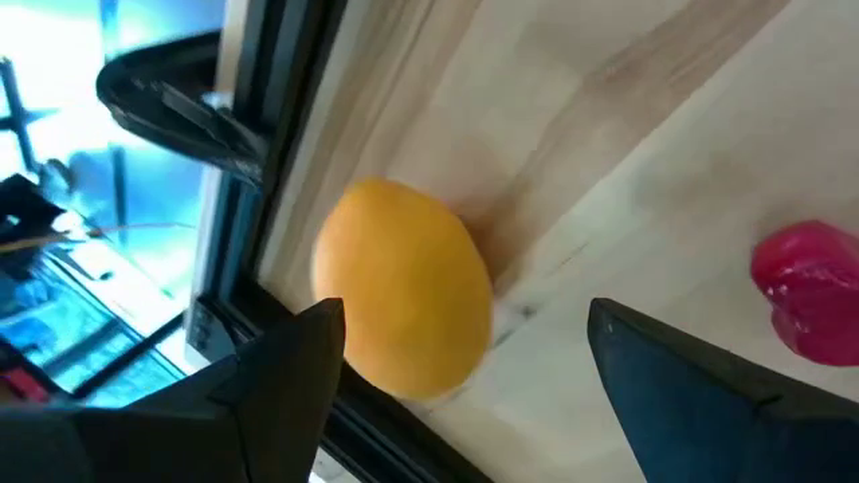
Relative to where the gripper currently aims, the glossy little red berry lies 7.0 cm right and 1.1 cm up.
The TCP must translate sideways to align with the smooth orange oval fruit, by 1.8 cm left.
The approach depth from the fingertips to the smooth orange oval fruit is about 2.1 cm.
